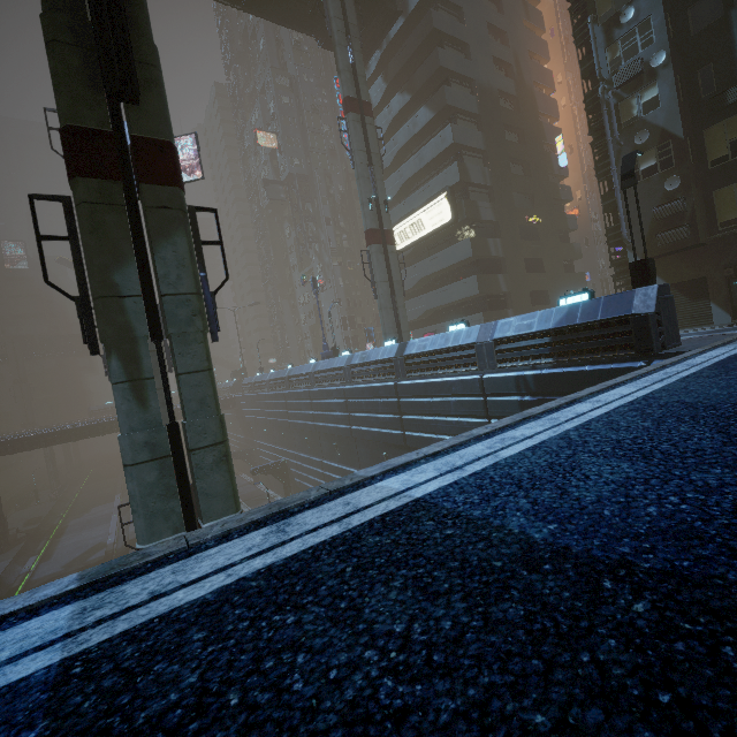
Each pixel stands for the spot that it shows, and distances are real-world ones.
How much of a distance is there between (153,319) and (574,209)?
178 feet

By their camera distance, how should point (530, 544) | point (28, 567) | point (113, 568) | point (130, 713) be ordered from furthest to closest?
point (28, 567), point (113, 568), point (530, 544), point (130, 713)

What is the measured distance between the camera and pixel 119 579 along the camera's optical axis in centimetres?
258

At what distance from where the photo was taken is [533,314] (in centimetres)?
1418

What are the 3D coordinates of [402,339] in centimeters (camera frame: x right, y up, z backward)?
(235, 203, -2553)

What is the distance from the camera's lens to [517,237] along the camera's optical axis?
3275cm

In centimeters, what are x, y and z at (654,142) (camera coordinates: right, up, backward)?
(1422, 1125, -1831)

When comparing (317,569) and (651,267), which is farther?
(651,267)

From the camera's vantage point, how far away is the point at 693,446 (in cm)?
313

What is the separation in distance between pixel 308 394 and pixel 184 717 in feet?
98.0

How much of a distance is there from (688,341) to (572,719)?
51.6ft

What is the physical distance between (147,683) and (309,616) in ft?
2.28

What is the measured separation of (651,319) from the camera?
1066 cm

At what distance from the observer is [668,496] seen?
7.72 ft

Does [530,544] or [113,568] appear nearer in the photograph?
[530,544]

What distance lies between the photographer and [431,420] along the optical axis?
1853cm

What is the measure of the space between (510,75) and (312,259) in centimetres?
3571

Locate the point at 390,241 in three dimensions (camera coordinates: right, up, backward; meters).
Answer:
(1.57, 8.91, -25.81)

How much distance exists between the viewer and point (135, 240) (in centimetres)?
863

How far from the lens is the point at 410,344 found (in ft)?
66.6

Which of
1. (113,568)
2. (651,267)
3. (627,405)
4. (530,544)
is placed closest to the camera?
(530,544)

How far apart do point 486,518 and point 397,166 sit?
3951 cm

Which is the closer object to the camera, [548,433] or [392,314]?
[548,433]
